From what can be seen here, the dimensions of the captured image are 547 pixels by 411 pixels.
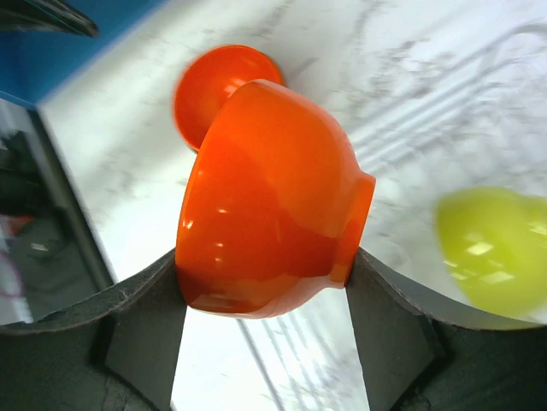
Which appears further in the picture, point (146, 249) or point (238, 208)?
point (146, 249)

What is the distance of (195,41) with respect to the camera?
1.450 feet

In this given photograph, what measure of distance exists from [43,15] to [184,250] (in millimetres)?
157

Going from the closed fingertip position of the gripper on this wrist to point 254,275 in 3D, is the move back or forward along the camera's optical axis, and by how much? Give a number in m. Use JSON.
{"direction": "back", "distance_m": 0.035}

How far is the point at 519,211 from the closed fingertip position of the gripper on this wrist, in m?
0.196

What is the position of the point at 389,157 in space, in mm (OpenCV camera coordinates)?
(127, -53, 362)

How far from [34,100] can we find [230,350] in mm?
461

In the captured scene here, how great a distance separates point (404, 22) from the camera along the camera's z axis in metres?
0.374

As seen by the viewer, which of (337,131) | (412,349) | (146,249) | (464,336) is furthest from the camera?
(146,249)

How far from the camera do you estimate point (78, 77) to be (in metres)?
0.489

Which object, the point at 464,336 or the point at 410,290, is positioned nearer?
the point at 464,336

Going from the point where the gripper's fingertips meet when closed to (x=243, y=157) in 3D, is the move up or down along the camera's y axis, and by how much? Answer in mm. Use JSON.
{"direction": "up", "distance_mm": 37}

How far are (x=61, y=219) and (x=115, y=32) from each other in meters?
0.275

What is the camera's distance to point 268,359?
37.2 centimetres

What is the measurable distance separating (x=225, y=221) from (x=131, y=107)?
41.6 cm

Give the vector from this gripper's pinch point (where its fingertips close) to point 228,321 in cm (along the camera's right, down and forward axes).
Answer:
(-4.9, 11.3, 24.0)

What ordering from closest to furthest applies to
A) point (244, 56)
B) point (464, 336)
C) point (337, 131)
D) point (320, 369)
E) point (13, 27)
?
point (464, 336) → point (337, 131) → point (13, 27) → point (244, 56) → point (320, 369)

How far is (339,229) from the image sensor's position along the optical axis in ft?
0.406

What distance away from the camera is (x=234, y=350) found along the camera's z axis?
383 mm

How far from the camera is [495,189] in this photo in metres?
0.252

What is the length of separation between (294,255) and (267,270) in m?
0.011

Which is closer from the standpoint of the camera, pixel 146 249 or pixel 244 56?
pixel 244 56

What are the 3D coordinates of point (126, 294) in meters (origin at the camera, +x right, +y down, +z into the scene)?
(-0.040, 0.024, 0.091)

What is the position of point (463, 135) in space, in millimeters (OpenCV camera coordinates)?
(199, -73, 345)

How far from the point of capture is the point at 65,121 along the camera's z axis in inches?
19.16

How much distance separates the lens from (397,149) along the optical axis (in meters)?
0.361

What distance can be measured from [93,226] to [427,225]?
419 mm
